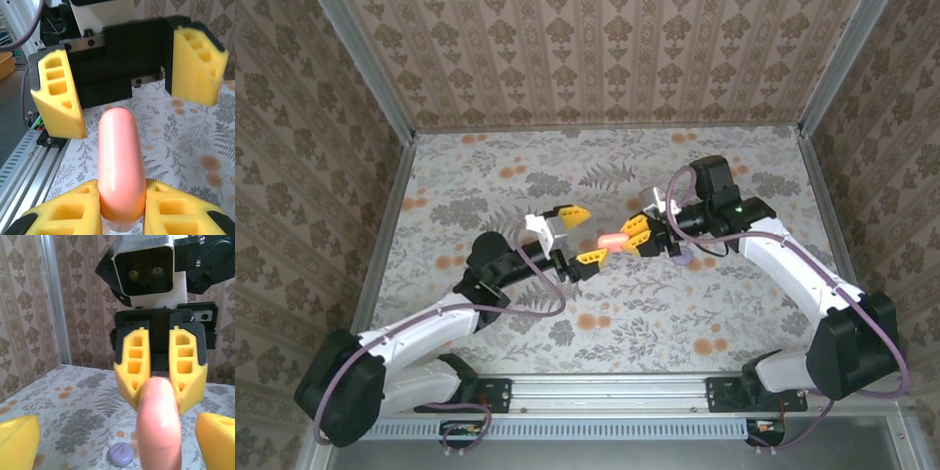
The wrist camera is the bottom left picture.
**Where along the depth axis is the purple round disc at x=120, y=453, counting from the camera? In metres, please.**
around 0.375 metres

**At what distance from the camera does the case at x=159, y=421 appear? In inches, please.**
around 3.4 inches

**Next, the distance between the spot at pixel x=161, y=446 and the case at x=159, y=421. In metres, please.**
around 0.011 metres

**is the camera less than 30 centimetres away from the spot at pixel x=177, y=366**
yes

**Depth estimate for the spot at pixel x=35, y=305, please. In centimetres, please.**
around 74.4 centimetres

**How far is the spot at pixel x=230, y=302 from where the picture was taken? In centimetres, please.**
around 59.1 centimetres

